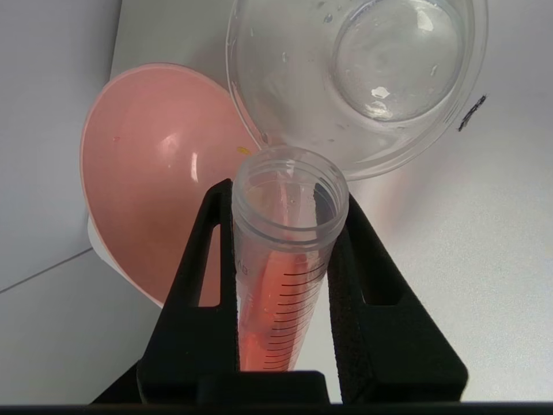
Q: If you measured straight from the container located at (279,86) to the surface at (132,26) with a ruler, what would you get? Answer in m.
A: Estimated: 0.172 meters.
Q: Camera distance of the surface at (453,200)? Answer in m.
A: Estimated at 0.217 meters.
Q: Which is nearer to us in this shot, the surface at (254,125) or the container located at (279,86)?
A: Pretty sure it's the surface at (254,125).
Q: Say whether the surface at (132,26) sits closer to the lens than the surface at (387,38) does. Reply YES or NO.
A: NO
